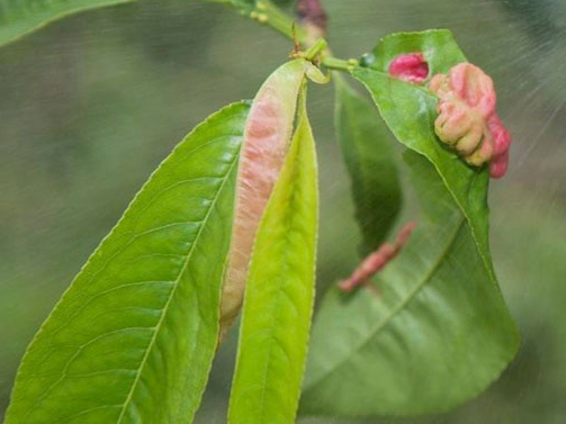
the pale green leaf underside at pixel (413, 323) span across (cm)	4
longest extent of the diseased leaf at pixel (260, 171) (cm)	6
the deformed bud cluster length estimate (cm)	3
